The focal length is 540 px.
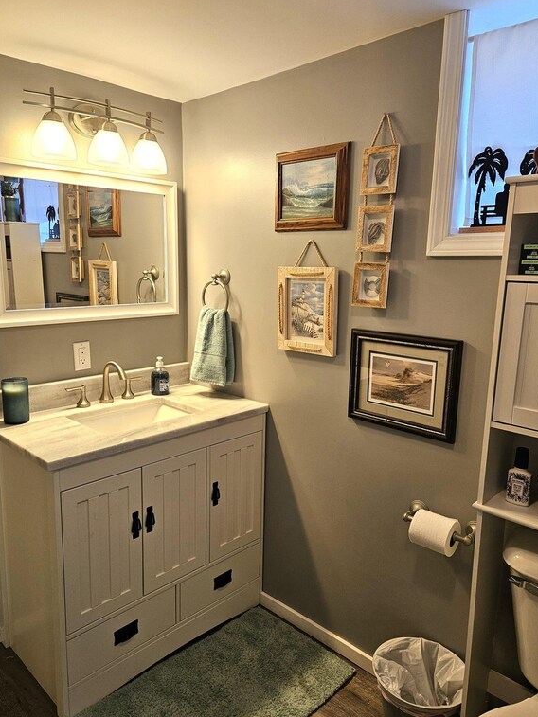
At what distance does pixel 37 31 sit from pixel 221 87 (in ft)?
2.59

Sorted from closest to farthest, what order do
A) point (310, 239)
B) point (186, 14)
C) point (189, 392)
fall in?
point (186, 14) < point (310, 239) < point (189, 392)

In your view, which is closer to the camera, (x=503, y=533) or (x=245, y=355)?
(x=503, y=533)

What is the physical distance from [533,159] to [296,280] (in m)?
0.93

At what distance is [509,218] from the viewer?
1.44m

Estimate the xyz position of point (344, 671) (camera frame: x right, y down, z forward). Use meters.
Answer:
(0.30, 1.24, 2.13)

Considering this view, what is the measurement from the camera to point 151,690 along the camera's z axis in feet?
6.50

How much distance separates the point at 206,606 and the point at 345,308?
1.38m

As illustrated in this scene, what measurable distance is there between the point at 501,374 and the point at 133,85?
1910 millimetres

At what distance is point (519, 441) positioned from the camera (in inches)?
65.7

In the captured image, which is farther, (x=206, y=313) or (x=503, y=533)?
(x=206, y=313)

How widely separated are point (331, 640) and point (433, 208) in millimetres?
1756

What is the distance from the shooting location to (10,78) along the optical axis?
1.99m

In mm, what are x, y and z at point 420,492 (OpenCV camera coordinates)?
(536, 475, 1925)

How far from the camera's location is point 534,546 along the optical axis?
5.14 feet

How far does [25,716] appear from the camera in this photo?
1853 millimetres

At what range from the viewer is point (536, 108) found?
5.29 feet

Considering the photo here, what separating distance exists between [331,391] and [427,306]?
1.75 ft

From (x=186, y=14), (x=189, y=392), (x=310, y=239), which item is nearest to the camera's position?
(x=186, y=14)

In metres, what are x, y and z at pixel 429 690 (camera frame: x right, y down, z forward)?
(0.56, 1.15, 1.87)

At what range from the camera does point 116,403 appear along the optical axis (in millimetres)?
2369

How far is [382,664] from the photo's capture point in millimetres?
1842

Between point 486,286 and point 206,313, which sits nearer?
point 486,286
